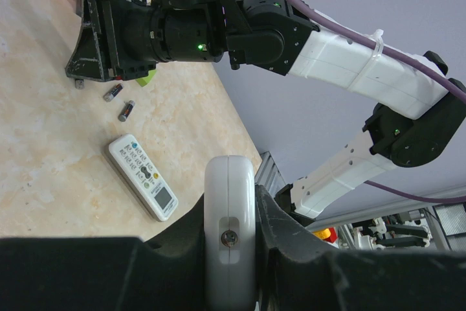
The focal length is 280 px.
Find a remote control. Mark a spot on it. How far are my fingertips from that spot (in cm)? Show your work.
Where the fingertips would meet: pixel (236, 192), depth ≈ 14.9 cm
Remote control: pixel (132, 162), depth ≈ 37.9 cm
Ahead = object depth - fingertip depth = 37.9 - 14.9 = 23.0 cm
Right of the fingertips ≈ -14.2 cm
Down from the fingertips ≈ -1.0 cm
Straight-line distance = √(ahead² + right² + down²) = √(23.0² + (-14.2)² + (-1.0)²) = 27.0 cm
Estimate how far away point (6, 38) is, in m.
0.312
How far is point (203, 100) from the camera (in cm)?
65.1
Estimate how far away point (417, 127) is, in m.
0.342
